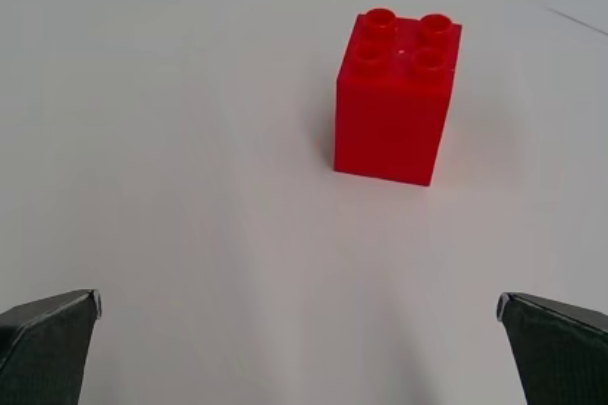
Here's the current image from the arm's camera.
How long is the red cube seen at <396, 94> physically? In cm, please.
4.7 cm
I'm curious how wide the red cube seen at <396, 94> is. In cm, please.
3.0 cm
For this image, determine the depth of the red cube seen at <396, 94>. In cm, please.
15.4 cm
